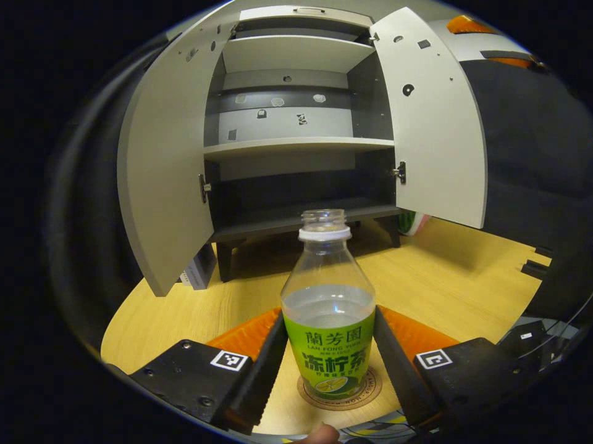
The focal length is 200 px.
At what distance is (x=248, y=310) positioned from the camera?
34.3 centimetres

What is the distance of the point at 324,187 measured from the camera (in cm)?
65.3

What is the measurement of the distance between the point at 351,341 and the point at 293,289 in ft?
0.170

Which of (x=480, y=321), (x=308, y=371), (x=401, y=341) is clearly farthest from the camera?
(x=480, y=321)

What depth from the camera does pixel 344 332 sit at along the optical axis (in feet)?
0.309

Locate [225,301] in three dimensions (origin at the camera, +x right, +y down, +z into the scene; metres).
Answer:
(-0.160, 0.190, 0.376)

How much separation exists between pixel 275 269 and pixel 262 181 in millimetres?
311

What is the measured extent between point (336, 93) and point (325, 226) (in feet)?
2.446

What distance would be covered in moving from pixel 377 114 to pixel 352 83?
0.251m

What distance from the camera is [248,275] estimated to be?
47.2 cm

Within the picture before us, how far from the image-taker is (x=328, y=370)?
96mm

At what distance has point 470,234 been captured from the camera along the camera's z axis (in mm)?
477

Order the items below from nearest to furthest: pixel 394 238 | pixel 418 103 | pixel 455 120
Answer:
pixel 455 120 < pixel 418 103 < pixel 394 238

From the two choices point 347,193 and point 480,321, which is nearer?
point 480,321

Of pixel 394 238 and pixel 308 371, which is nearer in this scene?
pixel 308 371

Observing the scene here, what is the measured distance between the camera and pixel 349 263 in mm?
113

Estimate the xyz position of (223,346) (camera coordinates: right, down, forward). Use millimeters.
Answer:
(-45, 78, 85)

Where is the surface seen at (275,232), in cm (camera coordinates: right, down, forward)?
(-4.6, 2.5, 42.4)

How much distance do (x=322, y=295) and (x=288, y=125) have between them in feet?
2.145

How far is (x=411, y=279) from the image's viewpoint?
350 mm

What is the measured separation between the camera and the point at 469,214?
0.792 ft

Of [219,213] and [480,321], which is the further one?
[219,213]

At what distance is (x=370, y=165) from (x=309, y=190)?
220 mm
